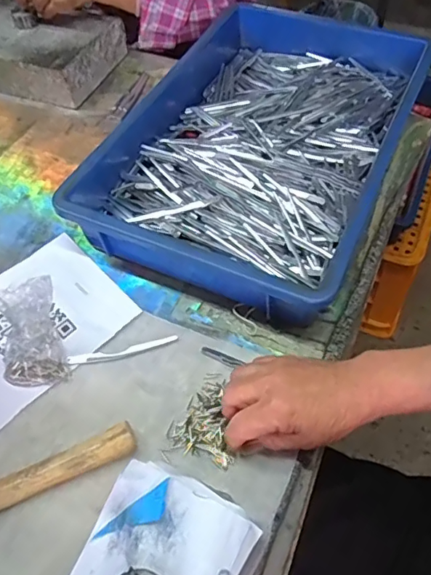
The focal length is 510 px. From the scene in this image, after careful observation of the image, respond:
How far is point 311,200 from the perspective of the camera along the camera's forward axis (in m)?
0.528

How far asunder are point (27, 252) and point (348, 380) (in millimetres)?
361

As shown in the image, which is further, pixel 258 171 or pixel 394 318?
pixel 394 318

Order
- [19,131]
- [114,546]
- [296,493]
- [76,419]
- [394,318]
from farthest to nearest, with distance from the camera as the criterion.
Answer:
[394,318], [19,131], [76,419], [296,493], [114,546]

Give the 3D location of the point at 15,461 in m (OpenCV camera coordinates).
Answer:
(-0.161, 0.140, 0.430)

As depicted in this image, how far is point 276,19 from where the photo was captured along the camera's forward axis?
2.183 ft

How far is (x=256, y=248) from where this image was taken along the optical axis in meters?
0.491

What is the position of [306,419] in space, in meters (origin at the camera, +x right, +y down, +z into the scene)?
(0.065, 0.094, 0.370)

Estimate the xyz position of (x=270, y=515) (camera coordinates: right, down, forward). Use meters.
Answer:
(0.042, 0.169, 0.392)

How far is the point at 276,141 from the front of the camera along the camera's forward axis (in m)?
0.587

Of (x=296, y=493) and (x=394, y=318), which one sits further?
(x=394, y=318)

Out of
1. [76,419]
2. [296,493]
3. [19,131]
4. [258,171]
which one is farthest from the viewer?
[19,131]

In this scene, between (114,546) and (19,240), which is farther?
(19,240)

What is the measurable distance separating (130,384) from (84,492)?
0.306 feet

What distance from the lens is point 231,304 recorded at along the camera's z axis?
505 millimetres

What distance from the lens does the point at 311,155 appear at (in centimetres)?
57.3

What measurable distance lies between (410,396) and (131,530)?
0.215 m

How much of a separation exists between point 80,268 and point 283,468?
0.281 meters

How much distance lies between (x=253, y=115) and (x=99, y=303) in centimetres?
30.8

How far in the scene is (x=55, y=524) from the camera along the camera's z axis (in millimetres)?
408

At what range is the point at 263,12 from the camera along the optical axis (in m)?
0.666

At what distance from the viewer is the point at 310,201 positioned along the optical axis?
20.79 inches

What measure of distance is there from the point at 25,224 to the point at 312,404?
1.257 feet
